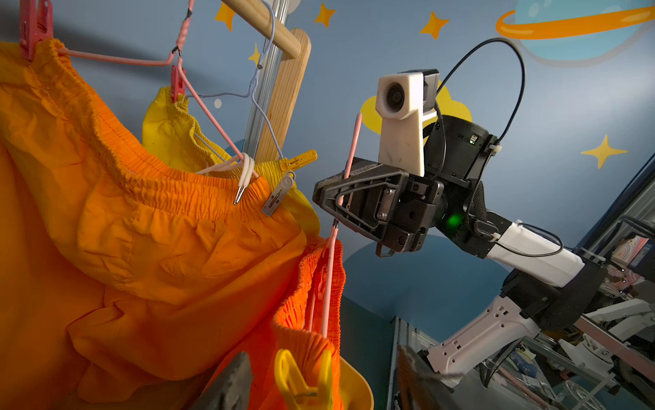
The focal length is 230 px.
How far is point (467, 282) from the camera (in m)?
0.704
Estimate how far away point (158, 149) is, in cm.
38.8
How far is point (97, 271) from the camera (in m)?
0.272
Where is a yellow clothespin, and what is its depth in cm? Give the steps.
Location: (305, 158)
Endpoints: (280, 166), (317, 155)
Span in the image = √((317 − 280)² + (166 − 155)²) = 39 px
Physical span ≈ 5.6 cm
Distance = focal length × physical span ÷ span in the image = 230 × 5.6 ÷ 39 = 33.0 cm
